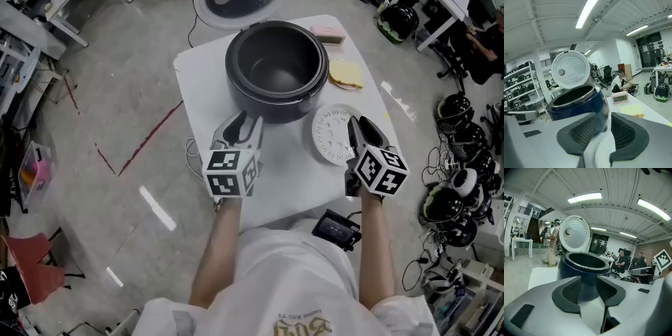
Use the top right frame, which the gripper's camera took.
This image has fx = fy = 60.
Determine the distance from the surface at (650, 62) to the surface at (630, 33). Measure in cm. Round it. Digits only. 250
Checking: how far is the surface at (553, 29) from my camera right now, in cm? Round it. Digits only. 188
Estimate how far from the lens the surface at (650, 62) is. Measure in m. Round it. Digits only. 2.90
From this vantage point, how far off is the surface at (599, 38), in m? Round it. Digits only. 3.32
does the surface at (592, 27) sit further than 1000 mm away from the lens Yep.
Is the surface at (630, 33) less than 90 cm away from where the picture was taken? Nope.
